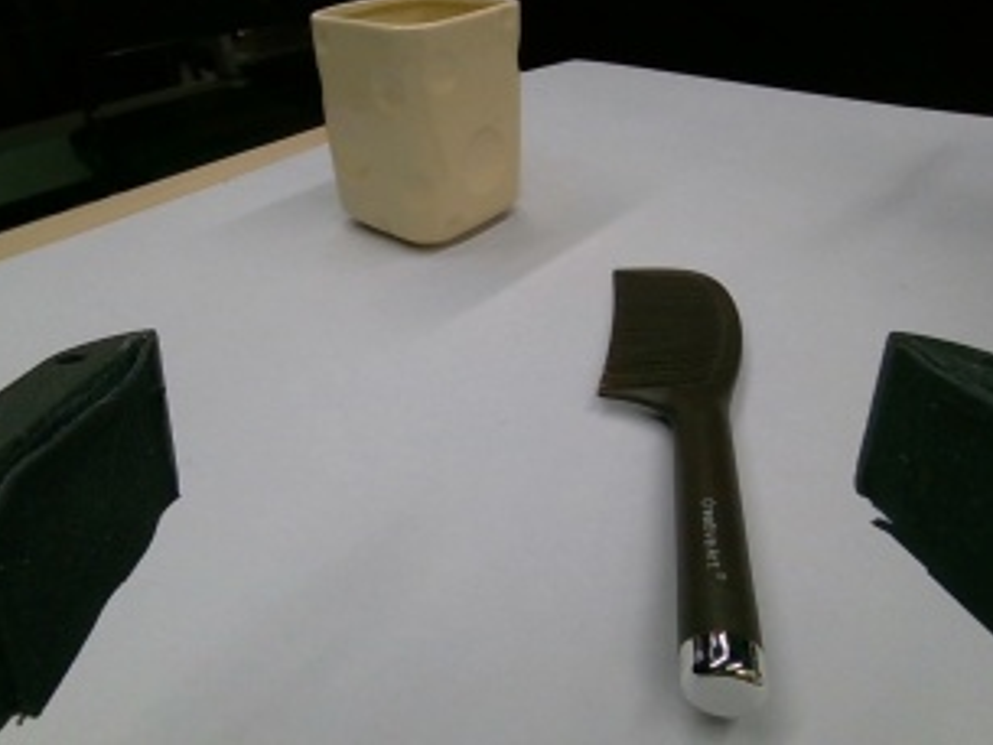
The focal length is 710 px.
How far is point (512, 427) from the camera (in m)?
0.253
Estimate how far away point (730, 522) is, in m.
0.191
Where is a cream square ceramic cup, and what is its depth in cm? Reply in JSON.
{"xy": [415, 47], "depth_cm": 30.6}
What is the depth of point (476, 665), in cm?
18.0
